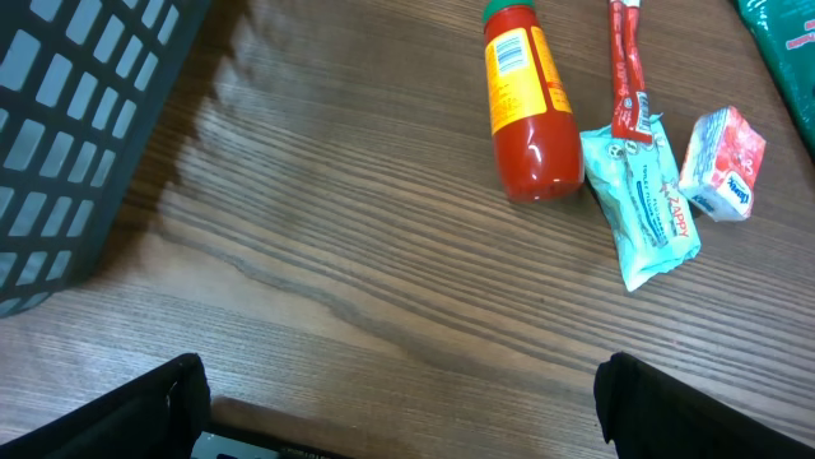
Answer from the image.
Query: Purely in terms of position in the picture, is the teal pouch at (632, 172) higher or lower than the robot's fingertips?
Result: higher
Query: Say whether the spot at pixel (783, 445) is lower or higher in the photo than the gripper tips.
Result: lower
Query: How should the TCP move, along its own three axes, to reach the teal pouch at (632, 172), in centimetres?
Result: 17.1 centimetres to the right; 2.6 centimetres down; 22.9 centimetres forward
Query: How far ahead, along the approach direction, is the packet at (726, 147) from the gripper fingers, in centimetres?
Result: approx. 23.2 centimetres
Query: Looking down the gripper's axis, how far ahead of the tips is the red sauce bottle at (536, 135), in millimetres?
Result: approx. 213 millimetres
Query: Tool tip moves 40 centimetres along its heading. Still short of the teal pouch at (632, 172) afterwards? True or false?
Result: false
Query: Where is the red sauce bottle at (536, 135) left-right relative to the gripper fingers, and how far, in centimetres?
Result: 8.9 centimetres to the right
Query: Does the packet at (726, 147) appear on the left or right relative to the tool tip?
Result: right
